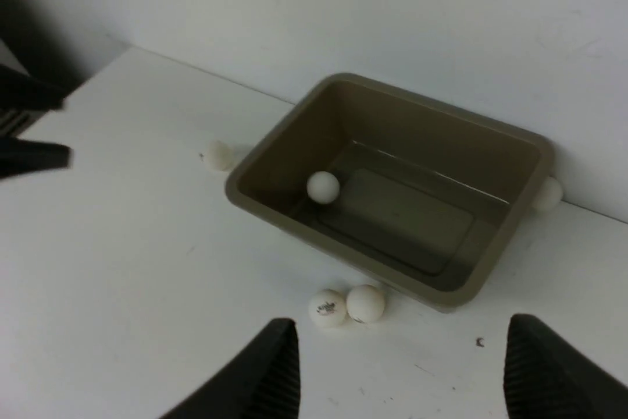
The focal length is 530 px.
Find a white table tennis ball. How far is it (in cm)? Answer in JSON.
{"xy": [324, 187], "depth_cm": 64.0}
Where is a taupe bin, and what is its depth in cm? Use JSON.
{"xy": [440, 169], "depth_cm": 67.0}
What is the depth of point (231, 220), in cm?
68.8
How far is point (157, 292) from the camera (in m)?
0.637
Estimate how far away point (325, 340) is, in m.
0.570
